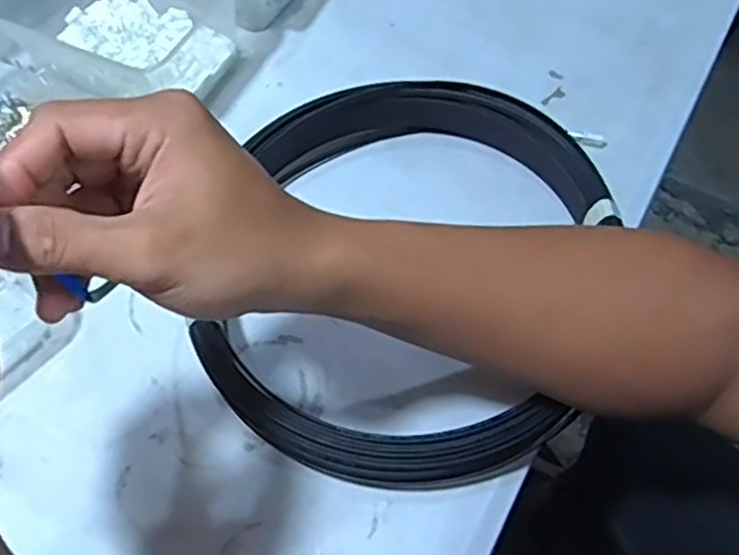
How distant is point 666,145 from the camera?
51.2 cm

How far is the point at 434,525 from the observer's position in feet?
1.33

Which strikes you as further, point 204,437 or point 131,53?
point 131,53

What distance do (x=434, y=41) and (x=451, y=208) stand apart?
14.8 centimetres

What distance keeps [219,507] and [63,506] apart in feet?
0.30

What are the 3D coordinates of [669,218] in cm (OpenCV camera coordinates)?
(56.6, -11.2, 131.4)

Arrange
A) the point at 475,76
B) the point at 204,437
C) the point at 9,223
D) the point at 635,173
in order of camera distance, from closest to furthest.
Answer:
1. the point at 9,223
2. the point at 204,437
3. the point at 635,173
4. the point at 475,76

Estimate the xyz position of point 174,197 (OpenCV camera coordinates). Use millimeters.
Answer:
(-71, -29, 263)

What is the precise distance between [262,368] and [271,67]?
0.26m

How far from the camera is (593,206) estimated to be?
45.5 cm

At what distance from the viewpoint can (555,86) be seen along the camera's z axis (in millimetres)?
555

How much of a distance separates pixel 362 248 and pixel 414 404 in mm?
177

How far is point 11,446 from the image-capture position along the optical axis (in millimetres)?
452

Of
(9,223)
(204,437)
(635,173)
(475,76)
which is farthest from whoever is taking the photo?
(475,76)

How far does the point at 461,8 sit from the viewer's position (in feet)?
1.95

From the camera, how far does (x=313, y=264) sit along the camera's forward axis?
0.29m

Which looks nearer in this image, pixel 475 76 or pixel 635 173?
pixel 635 173

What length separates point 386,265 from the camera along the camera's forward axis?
11.89 inches

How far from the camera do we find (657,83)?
53.8 centimetres

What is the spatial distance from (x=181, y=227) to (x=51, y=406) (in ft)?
0.87

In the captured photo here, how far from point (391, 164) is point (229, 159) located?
27.7 cm

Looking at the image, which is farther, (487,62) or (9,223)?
(487,62)

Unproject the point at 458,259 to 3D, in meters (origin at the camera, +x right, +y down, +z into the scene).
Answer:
(0.040, -0.008, 0.319)
